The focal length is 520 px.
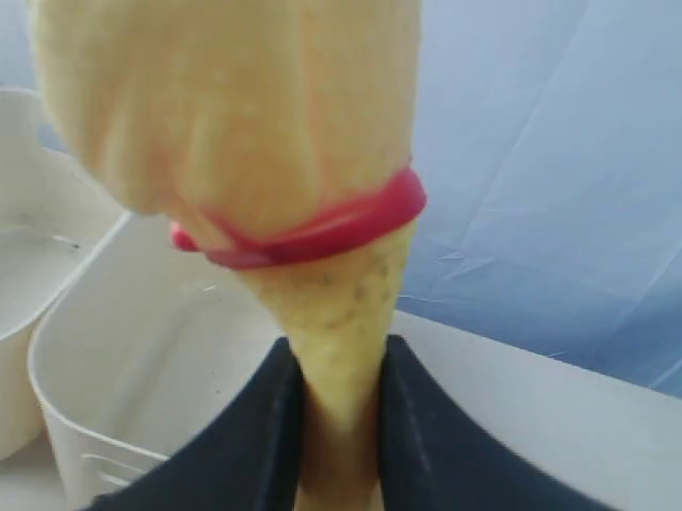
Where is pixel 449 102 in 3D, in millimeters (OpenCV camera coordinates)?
(112, -133, 535)

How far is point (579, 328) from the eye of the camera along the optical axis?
666 millimetres

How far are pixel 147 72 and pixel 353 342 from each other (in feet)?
0.174

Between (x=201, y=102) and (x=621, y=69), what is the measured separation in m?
0.502

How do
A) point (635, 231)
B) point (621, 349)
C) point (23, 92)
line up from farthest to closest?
1. point (621, 349)
2. point (635, 231)
3. point (23, 92)

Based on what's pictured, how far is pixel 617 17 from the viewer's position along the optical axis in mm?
447

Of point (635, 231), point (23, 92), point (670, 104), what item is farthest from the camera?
point (635, 231)

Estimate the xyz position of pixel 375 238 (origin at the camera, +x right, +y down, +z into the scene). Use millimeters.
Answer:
(6, 1, 83)

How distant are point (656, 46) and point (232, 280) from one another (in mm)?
432

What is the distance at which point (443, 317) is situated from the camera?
71.2 centimetres

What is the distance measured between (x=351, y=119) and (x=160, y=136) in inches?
1.05

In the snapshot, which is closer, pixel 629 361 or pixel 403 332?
pixel 403 332

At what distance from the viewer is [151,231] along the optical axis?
0.378 m

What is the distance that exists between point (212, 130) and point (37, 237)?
510mm

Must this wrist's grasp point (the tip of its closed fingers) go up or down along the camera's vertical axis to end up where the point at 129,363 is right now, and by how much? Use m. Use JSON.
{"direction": "down", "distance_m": 0.072}

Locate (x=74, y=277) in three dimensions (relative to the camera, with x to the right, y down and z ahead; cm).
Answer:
(-15.2, 2.5, 30.3)

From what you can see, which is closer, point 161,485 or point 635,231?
point 161,485

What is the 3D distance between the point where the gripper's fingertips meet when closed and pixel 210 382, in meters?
0.342

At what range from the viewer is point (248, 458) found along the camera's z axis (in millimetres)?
71

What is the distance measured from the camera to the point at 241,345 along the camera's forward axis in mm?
467

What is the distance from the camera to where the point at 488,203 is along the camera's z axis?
1.949 feet

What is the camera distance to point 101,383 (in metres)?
0.387

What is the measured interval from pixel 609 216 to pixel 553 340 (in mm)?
198

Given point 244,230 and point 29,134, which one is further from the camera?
point 29,134

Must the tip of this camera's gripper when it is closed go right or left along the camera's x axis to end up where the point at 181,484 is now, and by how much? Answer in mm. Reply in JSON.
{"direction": "left", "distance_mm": 19}

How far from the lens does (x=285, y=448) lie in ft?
0.260

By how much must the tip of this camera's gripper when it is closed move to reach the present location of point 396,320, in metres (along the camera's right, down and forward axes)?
(0.060, 0.059, 0.423)
